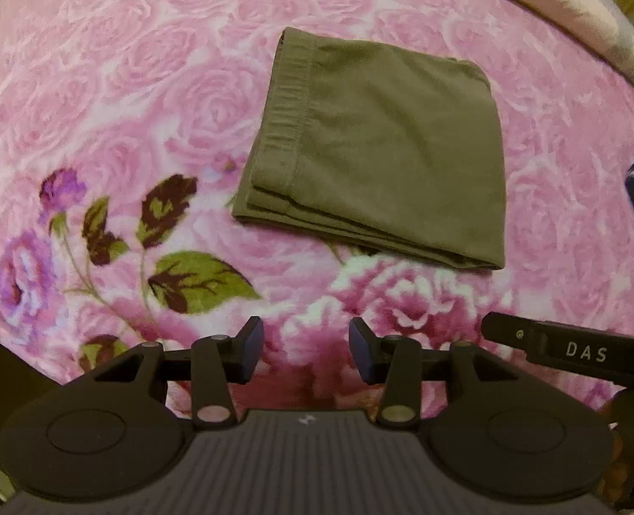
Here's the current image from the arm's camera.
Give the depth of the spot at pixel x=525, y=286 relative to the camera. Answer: Depth: 24.8 cm.
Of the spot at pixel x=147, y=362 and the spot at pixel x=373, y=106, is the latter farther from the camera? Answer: Yep
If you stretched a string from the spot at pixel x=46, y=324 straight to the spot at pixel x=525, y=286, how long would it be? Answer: Approximately 43.1 cm.
